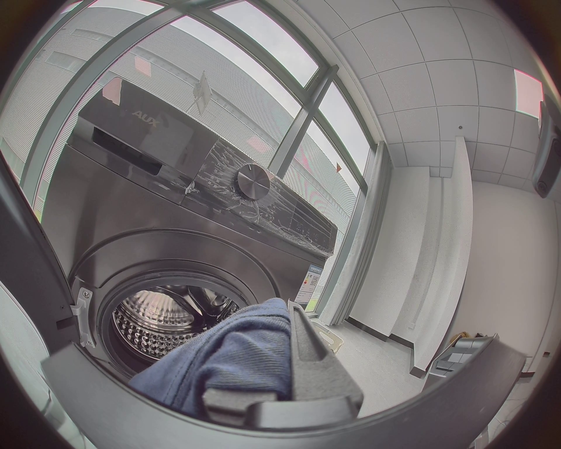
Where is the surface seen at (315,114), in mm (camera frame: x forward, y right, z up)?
(1222, 334, 1034)

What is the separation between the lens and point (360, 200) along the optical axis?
2.003m

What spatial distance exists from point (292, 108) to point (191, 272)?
1523 millimetres

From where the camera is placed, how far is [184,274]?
0.209 m

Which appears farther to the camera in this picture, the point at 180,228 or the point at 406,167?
the point at 406,167

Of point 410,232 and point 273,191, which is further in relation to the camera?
point 410,232

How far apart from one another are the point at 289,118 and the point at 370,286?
7.923ft

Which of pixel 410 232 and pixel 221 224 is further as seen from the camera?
pixel 410 232

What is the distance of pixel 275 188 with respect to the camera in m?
0.288

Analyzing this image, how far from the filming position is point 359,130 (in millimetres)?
1797

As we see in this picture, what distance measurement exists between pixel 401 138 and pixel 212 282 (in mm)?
2670

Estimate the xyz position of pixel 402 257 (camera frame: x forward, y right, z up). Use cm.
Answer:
(177.8, 176.1, -49.0)

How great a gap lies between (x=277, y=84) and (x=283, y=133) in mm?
471

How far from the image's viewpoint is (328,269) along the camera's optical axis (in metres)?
1.950

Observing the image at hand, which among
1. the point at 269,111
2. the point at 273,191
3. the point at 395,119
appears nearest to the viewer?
the point at 273,191

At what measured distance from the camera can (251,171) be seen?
245mm

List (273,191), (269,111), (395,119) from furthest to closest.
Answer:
(395,119), (269,111), (273,191)

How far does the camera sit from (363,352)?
3.844 ft

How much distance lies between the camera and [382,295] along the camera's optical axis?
1.795 meters

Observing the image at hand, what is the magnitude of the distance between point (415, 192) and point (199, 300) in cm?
291.6

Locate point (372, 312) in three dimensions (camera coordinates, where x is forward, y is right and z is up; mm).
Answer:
(1782, 1349, -1298)

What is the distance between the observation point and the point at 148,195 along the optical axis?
16.3 centimetres

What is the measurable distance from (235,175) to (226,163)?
0.078 feet
